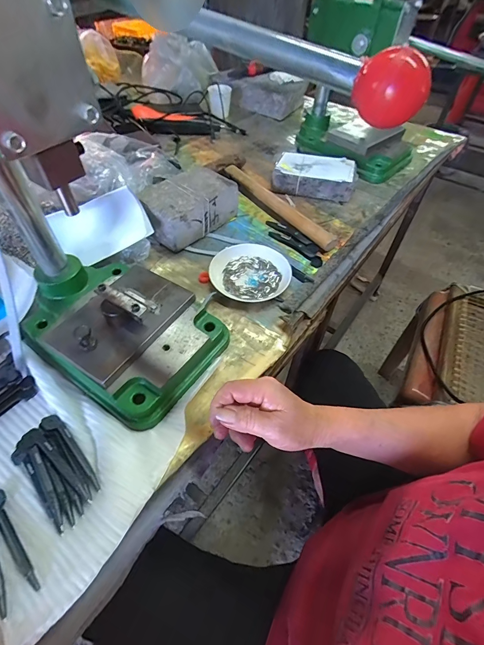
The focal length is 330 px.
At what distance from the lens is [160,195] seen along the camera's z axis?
516 mm

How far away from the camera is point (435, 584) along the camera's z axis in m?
0.207

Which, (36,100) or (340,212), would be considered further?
(340,212)

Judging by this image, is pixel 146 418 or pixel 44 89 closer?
pixel 44 89

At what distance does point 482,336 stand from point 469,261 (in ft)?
2.558

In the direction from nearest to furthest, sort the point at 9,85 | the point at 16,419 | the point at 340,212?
the point at 9,85
the point at 16,419
the point at 340,212

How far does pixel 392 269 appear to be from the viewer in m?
1.247

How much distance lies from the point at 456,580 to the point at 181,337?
0.304m

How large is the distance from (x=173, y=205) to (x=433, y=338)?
1.691ft

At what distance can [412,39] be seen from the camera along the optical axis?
0.564 m

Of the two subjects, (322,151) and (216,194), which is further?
(322,151)

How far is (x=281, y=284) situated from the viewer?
479 millimetres

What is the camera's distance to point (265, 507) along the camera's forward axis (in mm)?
784

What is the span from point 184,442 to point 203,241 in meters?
0.335

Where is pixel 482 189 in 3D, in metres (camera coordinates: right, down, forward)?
(1.057, -0.583, 1.443)

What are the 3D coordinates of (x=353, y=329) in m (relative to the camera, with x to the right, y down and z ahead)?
(0.370, 0.024, 1.090)

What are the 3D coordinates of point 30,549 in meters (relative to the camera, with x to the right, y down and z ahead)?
(-0.181, 0.195, 0.282)

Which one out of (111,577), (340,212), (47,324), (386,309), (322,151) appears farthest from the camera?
(386,309)

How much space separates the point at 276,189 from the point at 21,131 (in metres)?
0.499

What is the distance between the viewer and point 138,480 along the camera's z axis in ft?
0.998

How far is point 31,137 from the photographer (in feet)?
0.678

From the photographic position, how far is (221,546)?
0.728 meters

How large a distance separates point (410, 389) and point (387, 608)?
1.298 ft
